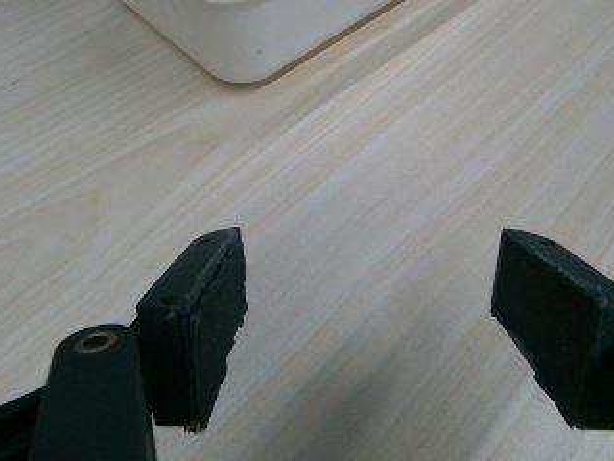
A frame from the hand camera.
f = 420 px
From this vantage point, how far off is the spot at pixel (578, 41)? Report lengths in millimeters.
218 mm
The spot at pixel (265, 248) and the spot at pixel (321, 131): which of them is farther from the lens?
The spot at pixel (321, 131)
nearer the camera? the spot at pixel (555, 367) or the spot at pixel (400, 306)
The spot at pixel (555, 367)
